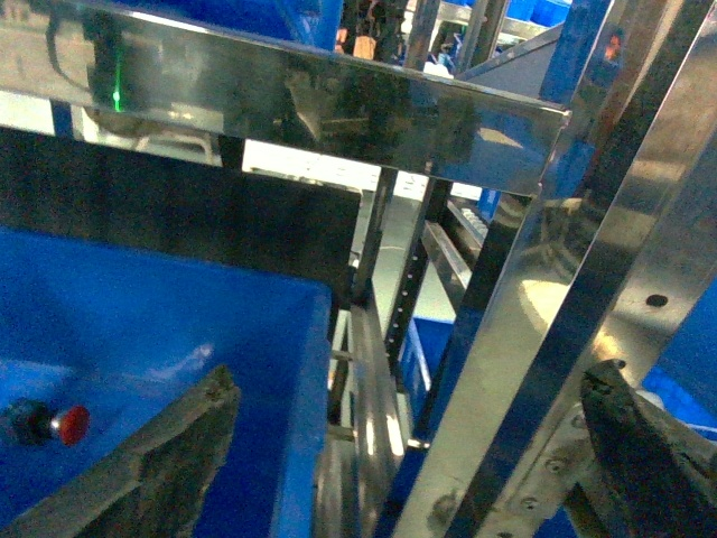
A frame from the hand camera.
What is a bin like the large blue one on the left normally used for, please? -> Holding or storing items
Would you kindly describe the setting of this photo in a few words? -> An indoor workstation with a metal frame
Between the surface at <599, 146> and the surface at <58, 434>, what's the distance? Give it in meters. A rough figure will do. Just the number. -> 0.50
Give me the depth of the surface at <58, 434>. Give it in meters. A rough figure will do. Just the number. -> 0.42
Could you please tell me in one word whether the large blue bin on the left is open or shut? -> Open
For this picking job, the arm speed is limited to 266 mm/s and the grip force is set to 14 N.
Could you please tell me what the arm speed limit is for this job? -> The arm speed is limited to 266 mm/s.
How far would I have to move to get from the spot seen at <75, 425> to the surface at <57, 479> in a straight line? Give it in meters. A rough figure will do. Just the number. -> 0.05
